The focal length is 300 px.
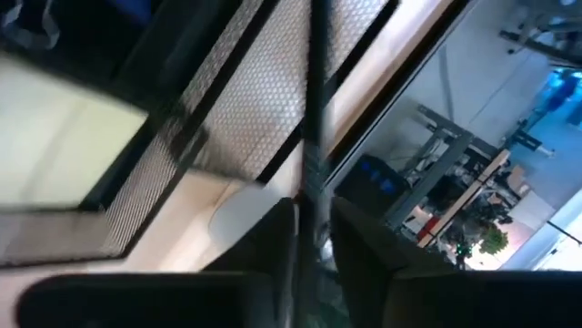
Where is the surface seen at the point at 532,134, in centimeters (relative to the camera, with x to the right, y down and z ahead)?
(267.9, -32.3, 324.0)

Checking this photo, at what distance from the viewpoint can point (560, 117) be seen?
3.145 m

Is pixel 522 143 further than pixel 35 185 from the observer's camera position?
Yes

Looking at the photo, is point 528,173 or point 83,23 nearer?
point 83,23

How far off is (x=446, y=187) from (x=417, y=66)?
101.37 inches

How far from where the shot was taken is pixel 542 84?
3173mm

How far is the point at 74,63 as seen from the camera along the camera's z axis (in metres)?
0.124

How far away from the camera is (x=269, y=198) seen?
0.306m

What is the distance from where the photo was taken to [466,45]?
2.388 metres

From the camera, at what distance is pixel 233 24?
0.178 m

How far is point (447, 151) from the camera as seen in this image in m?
2.565

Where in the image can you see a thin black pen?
(314,109)

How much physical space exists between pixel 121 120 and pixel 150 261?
168 millimetres

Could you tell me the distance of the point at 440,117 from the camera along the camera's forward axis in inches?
103.59

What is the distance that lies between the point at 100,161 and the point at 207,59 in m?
0.089

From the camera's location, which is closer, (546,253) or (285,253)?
(285,253)

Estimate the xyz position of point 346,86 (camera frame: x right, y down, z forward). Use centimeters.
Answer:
(6.0, -8.2, 31.3)

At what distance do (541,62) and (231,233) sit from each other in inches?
158.64
